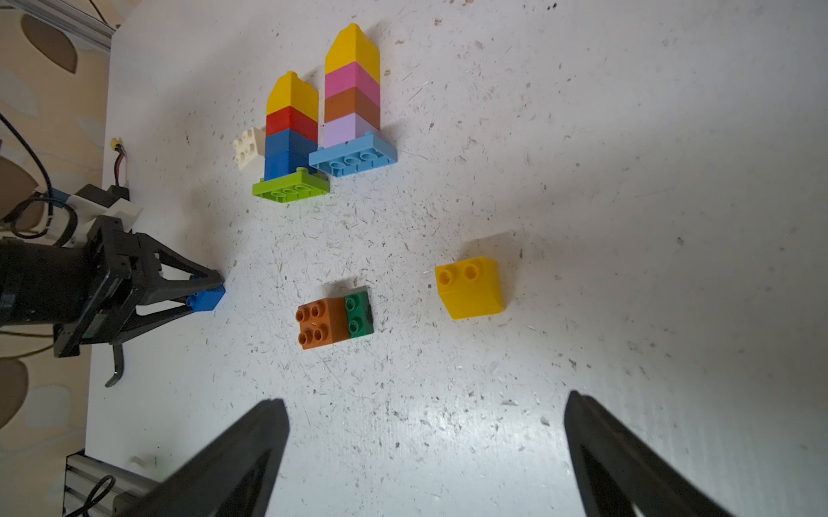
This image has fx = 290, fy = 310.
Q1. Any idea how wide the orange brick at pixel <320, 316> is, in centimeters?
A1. It measures about 3.6 centimeters.

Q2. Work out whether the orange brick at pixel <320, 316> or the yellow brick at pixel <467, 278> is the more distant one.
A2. the orange brick

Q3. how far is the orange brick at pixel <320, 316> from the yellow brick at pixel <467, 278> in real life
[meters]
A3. Looks like 0.116 meters.

